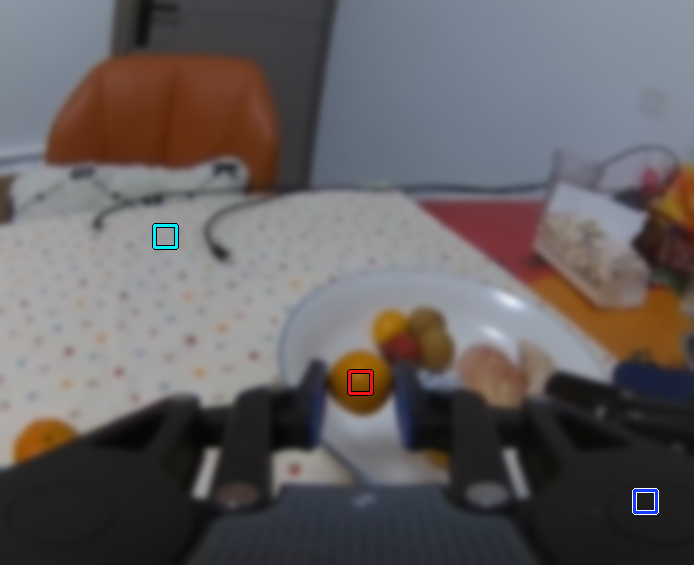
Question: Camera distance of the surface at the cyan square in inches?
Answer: 15.6 inches

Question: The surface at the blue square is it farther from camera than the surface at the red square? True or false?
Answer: False

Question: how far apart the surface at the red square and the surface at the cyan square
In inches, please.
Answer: 12.7 inches

